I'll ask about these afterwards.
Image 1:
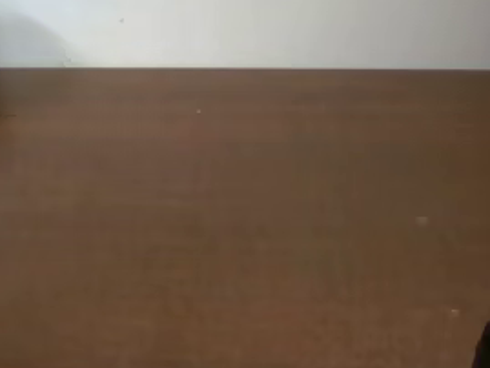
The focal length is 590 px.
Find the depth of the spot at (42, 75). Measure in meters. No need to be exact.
0.59 m
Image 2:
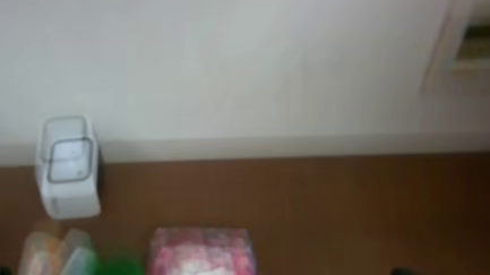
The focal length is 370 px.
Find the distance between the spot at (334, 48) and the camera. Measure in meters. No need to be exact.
0.59 m
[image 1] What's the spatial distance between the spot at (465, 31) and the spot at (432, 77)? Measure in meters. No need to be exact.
0.06 m
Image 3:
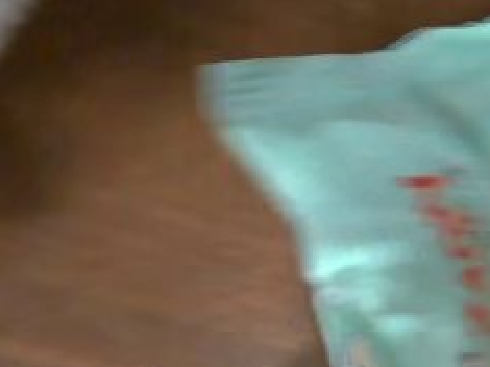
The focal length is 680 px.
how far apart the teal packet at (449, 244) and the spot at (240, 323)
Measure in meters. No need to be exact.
0.04 m
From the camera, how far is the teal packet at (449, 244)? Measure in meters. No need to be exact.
0.13 m
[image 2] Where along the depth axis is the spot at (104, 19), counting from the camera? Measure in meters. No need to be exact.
0.53 m
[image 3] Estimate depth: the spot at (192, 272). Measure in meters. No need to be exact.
0.14 m
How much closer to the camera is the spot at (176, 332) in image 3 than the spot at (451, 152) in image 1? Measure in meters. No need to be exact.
0.36 m
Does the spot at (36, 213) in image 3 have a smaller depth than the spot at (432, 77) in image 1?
yep
